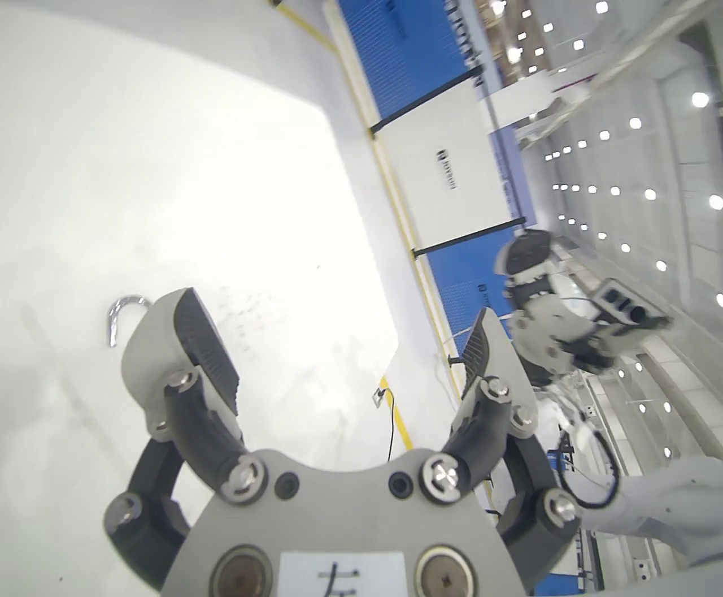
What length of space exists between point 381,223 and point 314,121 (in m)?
1.98

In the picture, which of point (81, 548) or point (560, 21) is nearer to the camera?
point (81, 548)

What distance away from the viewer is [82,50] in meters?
0.21

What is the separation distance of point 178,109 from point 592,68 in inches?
238.51

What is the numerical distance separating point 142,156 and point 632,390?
20.916 feet

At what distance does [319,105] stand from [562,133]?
5.77 m

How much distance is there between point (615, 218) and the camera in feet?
15.65

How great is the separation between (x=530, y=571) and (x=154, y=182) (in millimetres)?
351

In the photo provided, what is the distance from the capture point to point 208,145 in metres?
0.31

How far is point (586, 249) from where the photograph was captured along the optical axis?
18.356 ft

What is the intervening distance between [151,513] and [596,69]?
6233 mm

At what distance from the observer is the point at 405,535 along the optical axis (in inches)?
2.02

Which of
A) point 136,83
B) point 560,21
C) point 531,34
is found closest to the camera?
point 136,83

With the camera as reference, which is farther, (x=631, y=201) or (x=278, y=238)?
(x=631, y=201)

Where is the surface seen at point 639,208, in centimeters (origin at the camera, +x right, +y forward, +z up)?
(479.5, 413.6, 149.6)

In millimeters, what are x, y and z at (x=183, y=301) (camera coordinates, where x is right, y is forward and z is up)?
(-62, 98, -1)

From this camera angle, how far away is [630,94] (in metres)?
3.55

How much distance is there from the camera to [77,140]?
0.20 m

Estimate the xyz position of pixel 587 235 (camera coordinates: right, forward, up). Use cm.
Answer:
(506.1, 555.3, 134.5)

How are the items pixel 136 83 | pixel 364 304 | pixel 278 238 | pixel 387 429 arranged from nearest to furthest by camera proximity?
pixel 136 83, pixel 278 238, pixel 364 304, pixel 387 429

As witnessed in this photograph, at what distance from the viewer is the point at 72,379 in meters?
0.18

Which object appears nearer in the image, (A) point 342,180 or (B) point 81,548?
(B) point 81,548

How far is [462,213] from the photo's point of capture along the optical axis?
2594 millimetres
